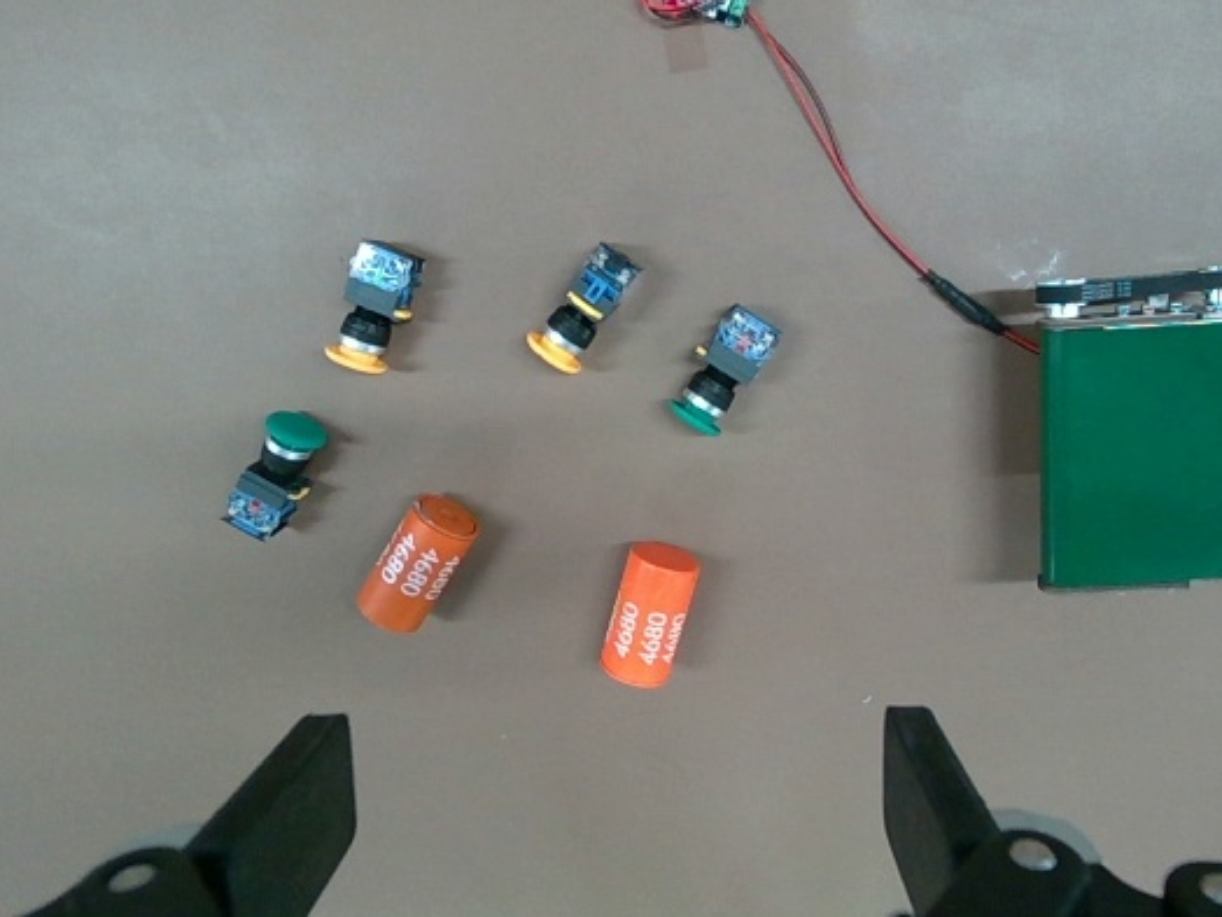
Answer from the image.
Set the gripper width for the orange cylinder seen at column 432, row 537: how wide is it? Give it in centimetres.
4
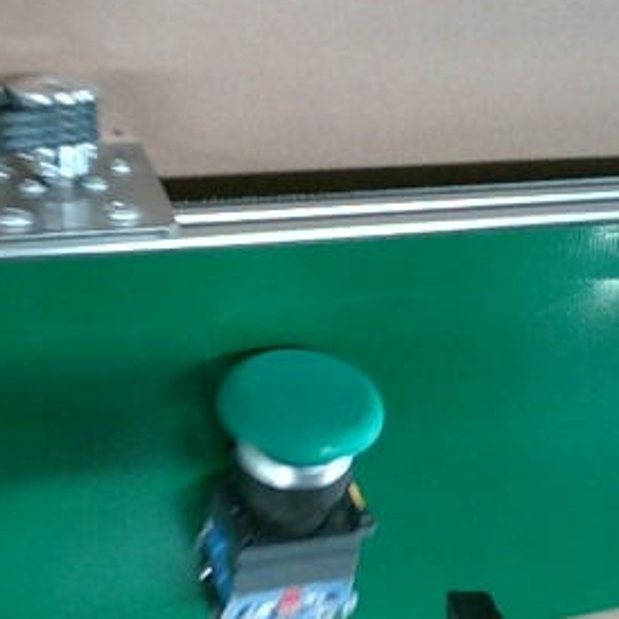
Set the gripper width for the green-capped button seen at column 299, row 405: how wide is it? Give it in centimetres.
4
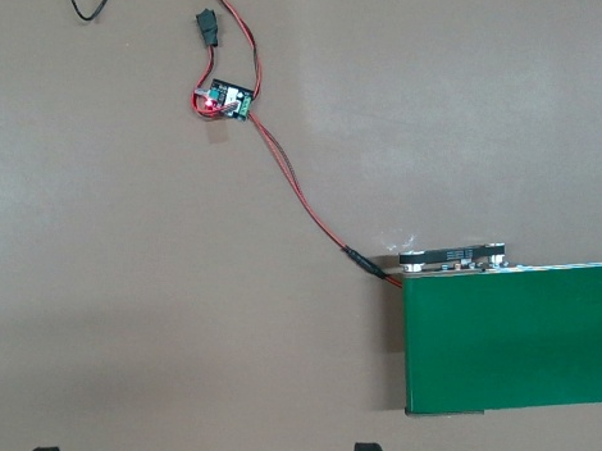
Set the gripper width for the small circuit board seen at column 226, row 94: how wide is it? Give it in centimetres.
5
